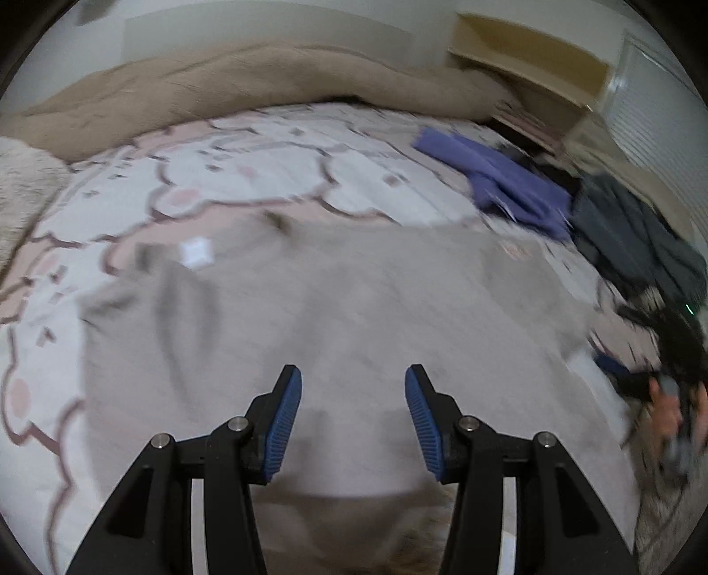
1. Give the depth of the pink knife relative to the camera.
This image doesn't seem to have a pink knife in it.
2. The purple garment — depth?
Roughly 0.464 m.
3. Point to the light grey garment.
(x=354, y=301)
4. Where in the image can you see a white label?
(x=197, y=252)
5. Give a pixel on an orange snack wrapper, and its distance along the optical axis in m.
No orange snack wrapper in view, so I can't say.
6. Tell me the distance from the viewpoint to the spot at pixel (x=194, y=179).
Roughly 0.313 m.
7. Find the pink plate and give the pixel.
No pink plate in view, so I can't say.
